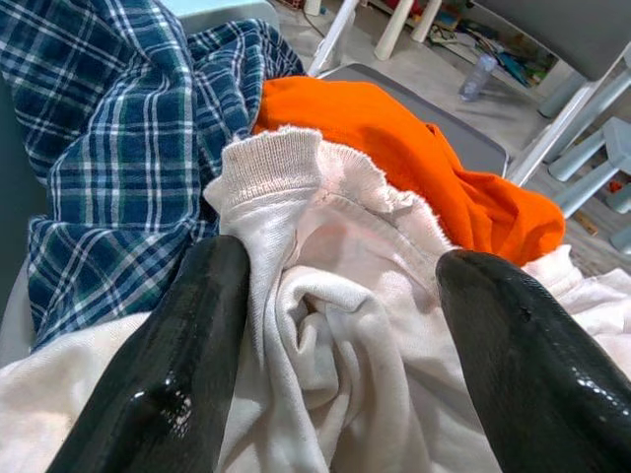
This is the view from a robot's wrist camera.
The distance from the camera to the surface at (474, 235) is 19.1 centimetres.
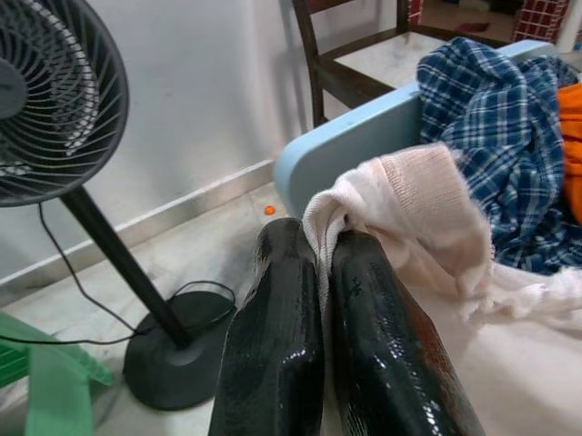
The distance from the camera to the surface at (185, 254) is 107.5 centimetres.
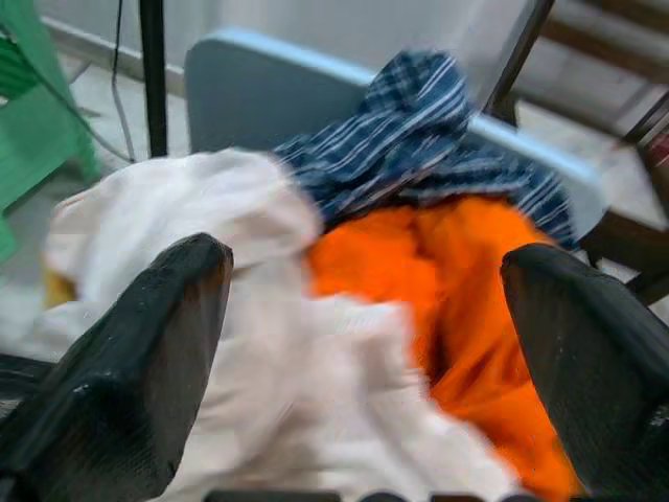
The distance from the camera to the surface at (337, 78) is 32.7 centimetres.
